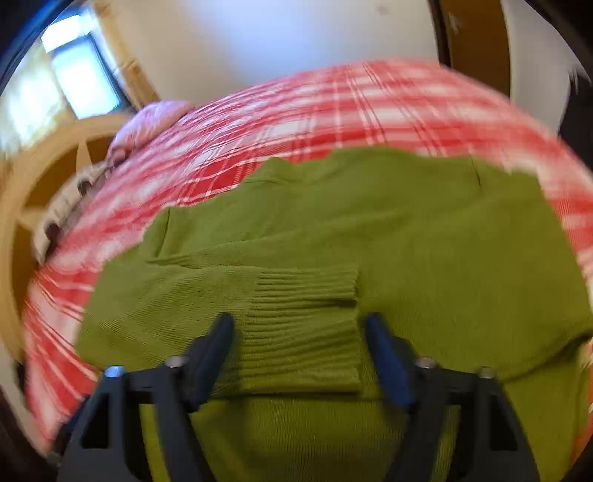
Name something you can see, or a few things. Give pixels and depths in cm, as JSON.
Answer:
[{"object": "sweater", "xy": [463, 260], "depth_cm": 11.3}, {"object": "cuff", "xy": [304, 326], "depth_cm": 11.4}]

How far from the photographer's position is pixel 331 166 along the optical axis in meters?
0.204

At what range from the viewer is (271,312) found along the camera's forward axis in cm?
12.3

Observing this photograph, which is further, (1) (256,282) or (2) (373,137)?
(2) (373,137)

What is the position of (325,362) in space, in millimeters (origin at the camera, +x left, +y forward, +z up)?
(-13, 103, -53)

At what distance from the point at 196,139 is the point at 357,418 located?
1.979 feet

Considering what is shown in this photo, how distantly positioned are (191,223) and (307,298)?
0.163 m

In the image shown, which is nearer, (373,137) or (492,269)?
(492,269)

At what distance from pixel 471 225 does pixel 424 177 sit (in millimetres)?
58

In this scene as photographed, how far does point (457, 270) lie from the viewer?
0.111 metres

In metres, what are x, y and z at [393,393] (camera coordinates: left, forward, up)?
(-0.036, 0.070, -0.053)

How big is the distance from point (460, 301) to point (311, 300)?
8.5 cm

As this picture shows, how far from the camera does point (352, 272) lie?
0.420ft

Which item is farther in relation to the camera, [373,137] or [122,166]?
[122,166]

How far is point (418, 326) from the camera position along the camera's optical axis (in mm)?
102

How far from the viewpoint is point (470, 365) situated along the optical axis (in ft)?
0.261

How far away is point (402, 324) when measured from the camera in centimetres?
10.6

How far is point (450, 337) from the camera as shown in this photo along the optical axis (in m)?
0.092
